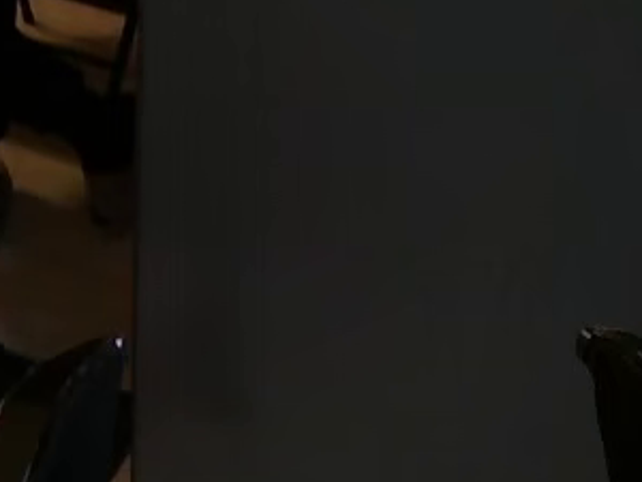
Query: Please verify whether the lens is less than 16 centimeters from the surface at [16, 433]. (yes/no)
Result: Yes.
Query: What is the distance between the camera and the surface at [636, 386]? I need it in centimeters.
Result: 9.8 centimeters.
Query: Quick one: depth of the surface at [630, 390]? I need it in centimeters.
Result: 10.0 centimeters.
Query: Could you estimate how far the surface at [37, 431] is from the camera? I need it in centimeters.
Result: 8.3 centimeters.
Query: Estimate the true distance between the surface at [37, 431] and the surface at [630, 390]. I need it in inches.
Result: 2.5 inches.
